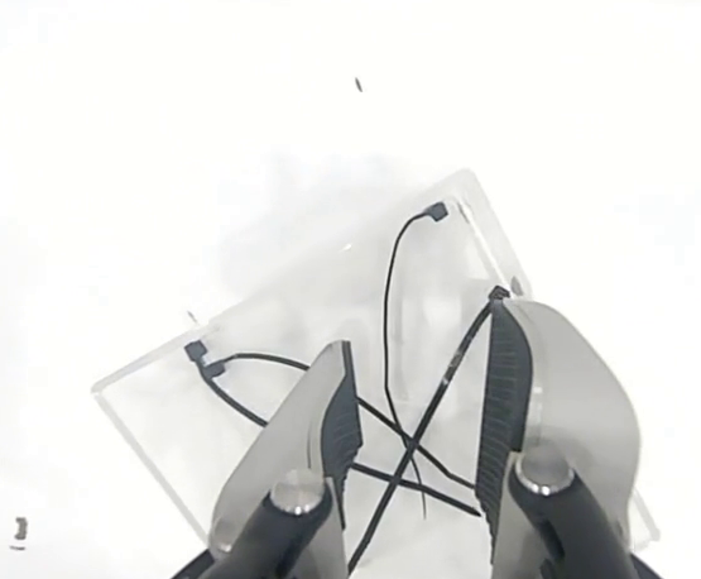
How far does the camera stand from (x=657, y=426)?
0.505 feet

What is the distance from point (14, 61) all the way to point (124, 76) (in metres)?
0.028

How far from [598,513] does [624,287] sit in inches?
3.55

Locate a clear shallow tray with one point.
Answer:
(157,435)

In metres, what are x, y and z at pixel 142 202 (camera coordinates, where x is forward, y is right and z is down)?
(0.164, -0.055, -0.022)

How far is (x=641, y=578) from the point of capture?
2.84 inches

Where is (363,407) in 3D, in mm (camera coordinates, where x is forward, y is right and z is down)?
(165, 5, 36)

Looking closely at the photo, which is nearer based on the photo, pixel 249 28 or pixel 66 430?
pixel 249 28

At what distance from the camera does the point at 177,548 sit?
0.182 m

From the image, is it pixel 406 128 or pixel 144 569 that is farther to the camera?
pixel 144 569

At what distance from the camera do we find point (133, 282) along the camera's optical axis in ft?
0.551

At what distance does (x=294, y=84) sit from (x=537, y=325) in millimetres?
90

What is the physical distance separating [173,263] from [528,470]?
0.117 metres

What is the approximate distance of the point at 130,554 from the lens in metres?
0.184

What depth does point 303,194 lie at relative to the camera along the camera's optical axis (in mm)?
157

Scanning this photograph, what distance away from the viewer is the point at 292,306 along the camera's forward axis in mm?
163

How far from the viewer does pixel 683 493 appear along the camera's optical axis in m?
0.156
